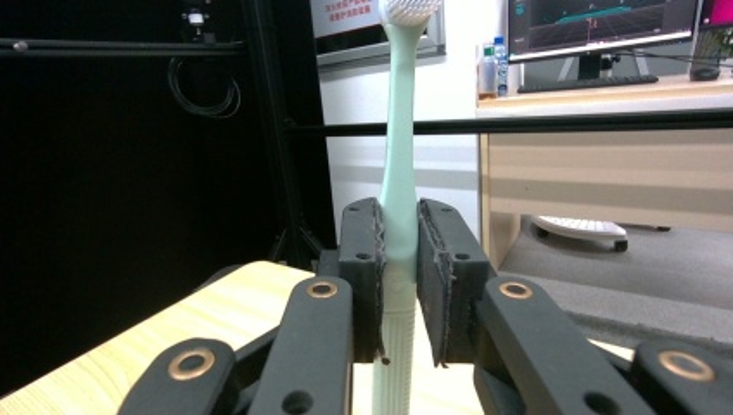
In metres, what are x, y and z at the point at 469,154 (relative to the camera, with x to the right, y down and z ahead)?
(0.387, -0.196, 1.404)

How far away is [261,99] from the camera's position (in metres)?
1.440

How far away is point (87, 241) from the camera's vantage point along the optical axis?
1155mm

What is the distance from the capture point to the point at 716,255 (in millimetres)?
1559

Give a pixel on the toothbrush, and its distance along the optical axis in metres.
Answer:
(400, 199), 0.097 metres

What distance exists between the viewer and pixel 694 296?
131.7 cm

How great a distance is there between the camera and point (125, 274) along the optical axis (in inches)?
49.53

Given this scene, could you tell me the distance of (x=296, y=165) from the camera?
1603 millimetres

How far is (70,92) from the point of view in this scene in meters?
1.075

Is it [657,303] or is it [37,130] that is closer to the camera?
[37,130]

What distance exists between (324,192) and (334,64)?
0.552m

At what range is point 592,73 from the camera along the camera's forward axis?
1541 mm

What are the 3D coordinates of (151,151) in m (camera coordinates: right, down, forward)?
(-0.731, -0.191, 1.274)

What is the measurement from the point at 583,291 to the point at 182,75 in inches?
65.90

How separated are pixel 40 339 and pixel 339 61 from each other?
4.559 feet

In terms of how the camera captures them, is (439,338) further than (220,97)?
No

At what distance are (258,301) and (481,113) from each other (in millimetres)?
1077

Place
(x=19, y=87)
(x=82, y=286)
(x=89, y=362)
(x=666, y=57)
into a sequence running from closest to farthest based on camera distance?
(x=89, y=362) → (x=19, y=87) → (x=82, y=286) → (x=666, y=57)

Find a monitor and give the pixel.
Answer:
(600, 26)
